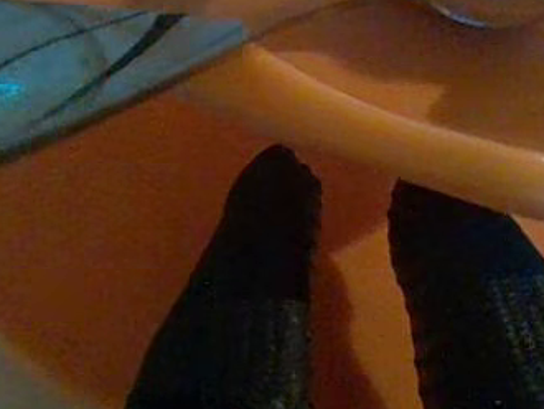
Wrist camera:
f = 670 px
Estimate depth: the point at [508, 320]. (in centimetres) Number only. 6.4
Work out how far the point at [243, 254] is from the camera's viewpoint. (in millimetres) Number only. 73
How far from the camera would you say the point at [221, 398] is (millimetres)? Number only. 63
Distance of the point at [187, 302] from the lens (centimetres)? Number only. 7.1
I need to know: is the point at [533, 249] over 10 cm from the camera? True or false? False
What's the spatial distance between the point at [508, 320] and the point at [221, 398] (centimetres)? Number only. 2.8
